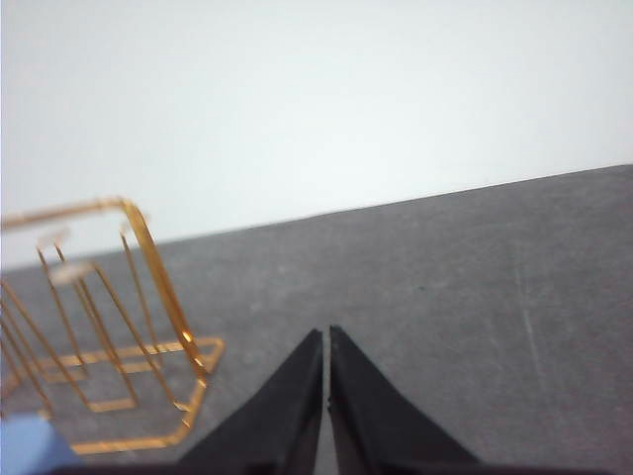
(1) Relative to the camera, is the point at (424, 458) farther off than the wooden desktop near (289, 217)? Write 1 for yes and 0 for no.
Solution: I'd need a view that shows the wooden desktop, and this one doesn't.
(2) What's farther from the viewpoint: the point at (82, 353) or the point at (424, 134)?
Solution: The point at (424, 134), I'd say.
(3) Point to a rack, then give the depth in inches.
Solution: (109, 327), 21.1 inches
